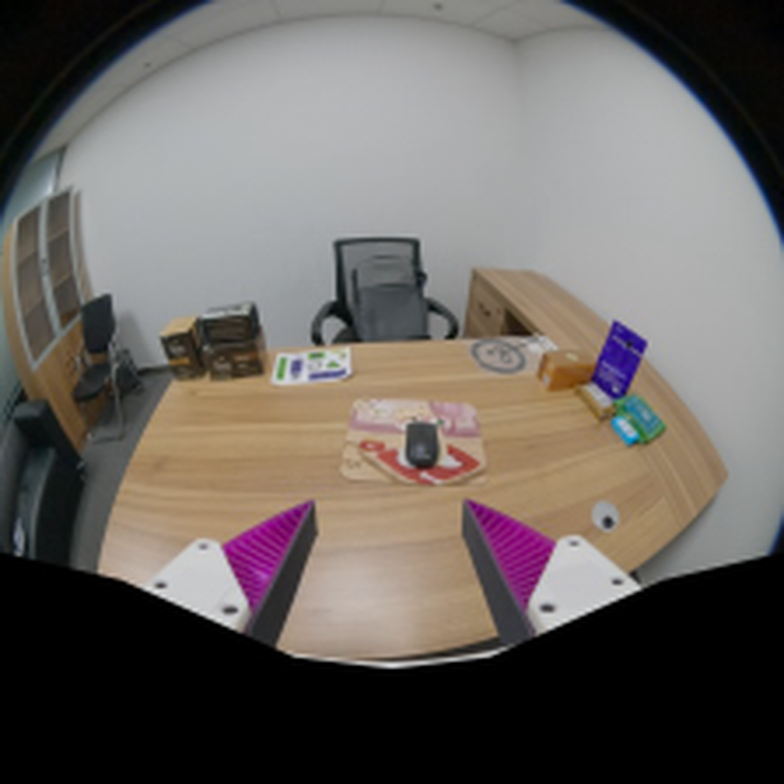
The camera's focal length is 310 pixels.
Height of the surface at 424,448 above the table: 2.9 cm
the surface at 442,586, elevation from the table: 0.0 cm
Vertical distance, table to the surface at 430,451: 2.6 cm
